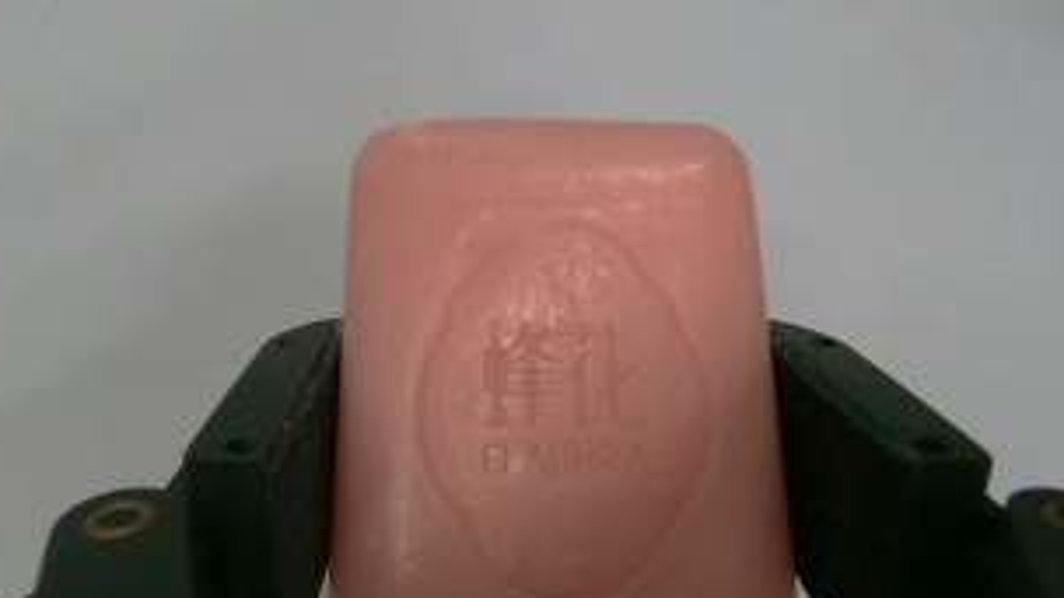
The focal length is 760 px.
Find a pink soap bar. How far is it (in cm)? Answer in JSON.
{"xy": [565, 578], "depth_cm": 7.5}
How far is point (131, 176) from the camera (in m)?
0.16
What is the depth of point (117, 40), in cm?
17.2
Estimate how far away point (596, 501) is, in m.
0.08
